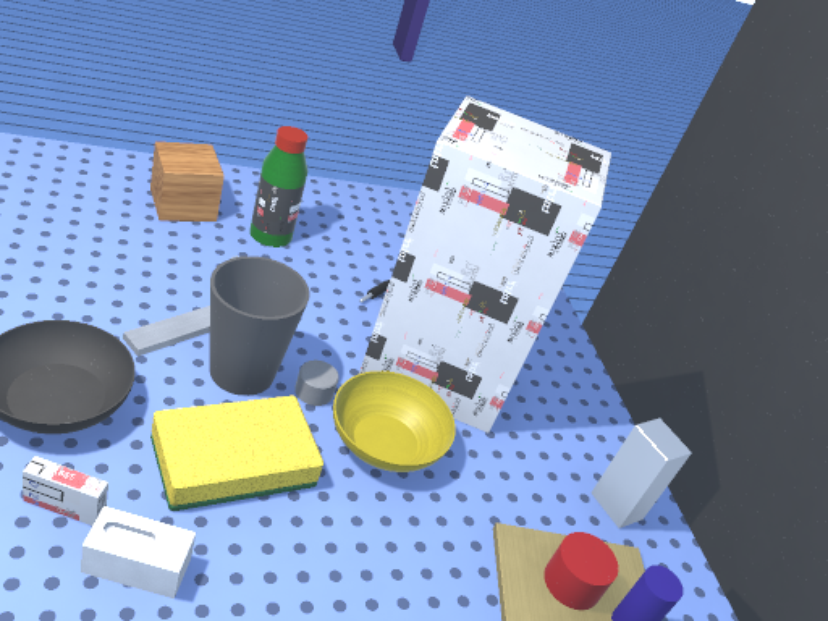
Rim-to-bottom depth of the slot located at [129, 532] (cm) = 0.5 cm
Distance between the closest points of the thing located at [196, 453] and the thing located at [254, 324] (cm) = 2.6 cm
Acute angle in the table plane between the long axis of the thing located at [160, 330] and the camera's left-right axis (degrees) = 44°
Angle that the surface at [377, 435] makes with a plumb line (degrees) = 90°
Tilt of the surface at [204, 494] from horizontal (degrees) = 89°
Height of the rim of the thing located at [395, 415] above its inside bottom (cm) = 3.0 cm
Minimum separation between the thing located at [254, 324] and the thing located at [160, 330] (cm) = 2.7 cm
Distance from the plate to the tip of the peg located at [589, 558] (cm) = 3.3 cm
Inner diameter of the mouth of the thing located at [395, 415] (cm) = 10.0 cm
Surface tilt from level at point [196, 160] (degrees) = 0°
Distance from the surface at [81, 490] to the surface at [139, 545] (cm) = 5.6 cm
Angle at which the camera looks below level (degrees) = 37°
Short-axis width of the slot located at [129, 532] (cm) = 0.9 cm
